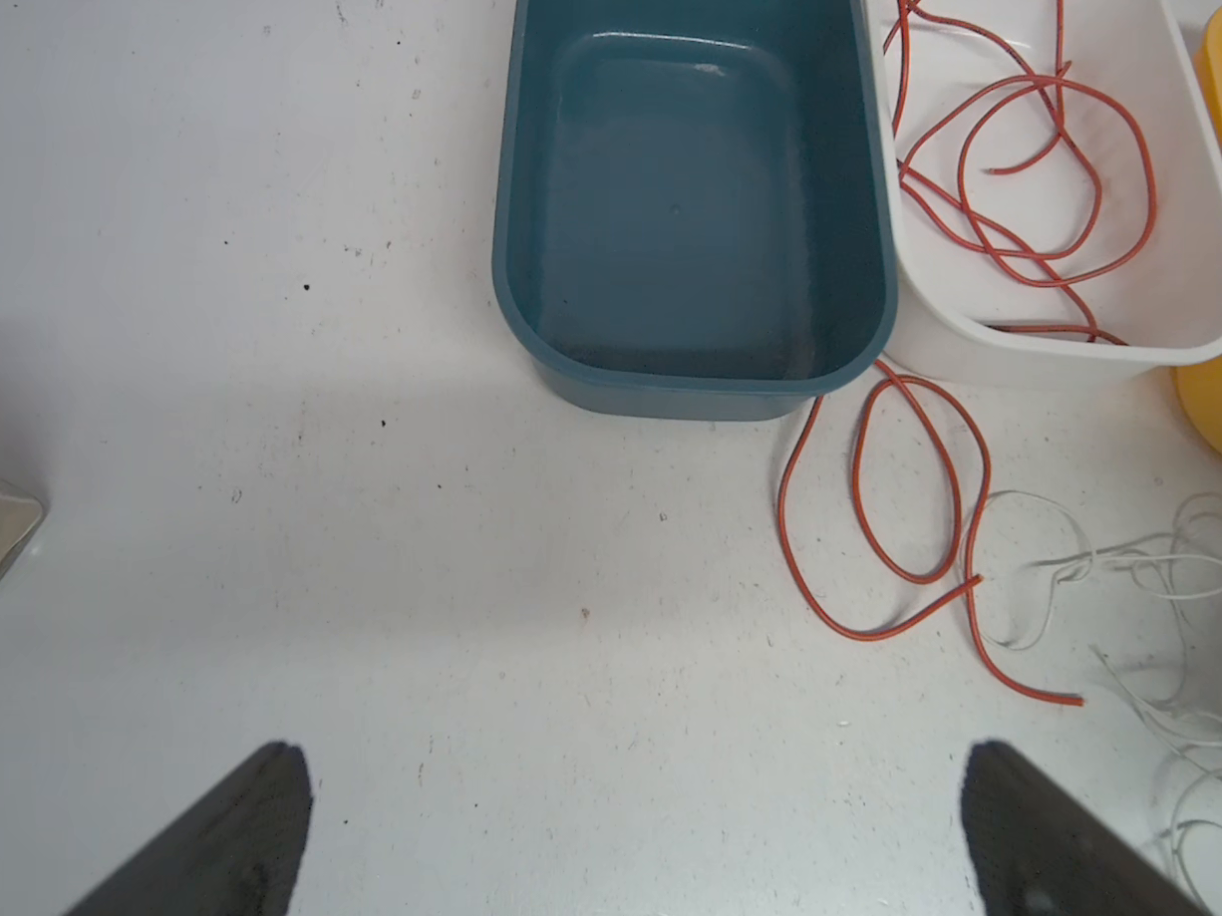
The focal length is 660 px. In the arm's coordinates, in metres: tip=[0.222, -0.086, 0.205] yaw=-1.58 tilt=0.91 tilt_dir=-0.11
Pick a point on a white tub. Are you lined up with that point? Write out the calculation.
White tub: at (1205, 177)
Going straight down, the gripper lands at: (530, 729)
Offset right in the picture ≈ 0.320 m
Offset up in the picture ≈ 0.229 m
Picture right, in the arm's axes = (cos(yaw), sin(yaw)) = (cos(-1.58), sin(-1.58)) = (-0.009, -1.000)
Picture up, in the arm's axes = (-sin(yaw), cos(yaw)) = (1.000, -0.009)
Move = offset right × picture right + offset up × picture up = 0.320 × (-0.009, -1.000) + 0.229 × (1.000, -0.009) = (0.226, -0.322) m
Goal = tip + move = (0.222, -0.086) + (0.226, -0.322) = (0.448, -0.408) m
Length of the move = √(0.226² + (-0.322)²) = 0.393 m
Lined up (within 0.02 m)? 0.393 ≥ 0.02, so no
